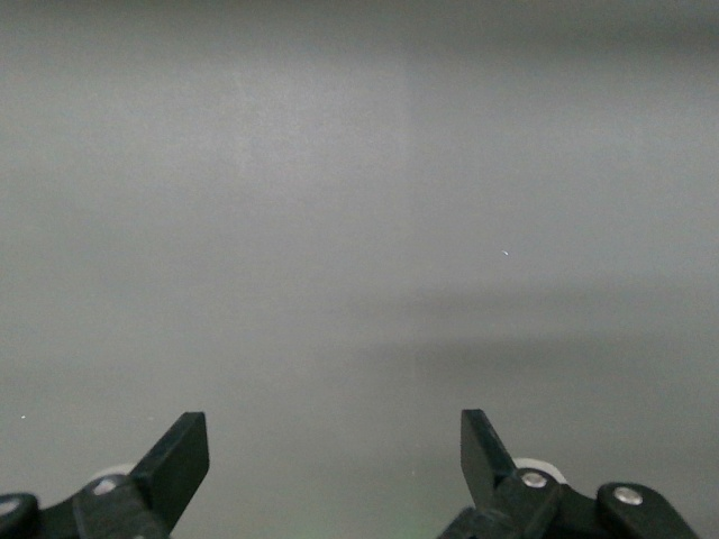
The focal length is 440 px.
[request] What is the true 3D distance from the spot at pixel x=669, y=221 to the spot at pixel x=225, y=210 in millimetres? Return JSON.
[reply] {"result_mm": 577}
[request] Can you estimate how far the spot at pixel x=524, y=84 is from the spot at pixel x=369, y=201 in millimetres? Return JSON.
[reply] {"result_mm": 238}
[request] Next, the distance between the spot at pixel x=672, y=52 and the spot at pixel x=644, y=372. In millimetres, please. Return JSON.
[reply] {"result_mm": 412}
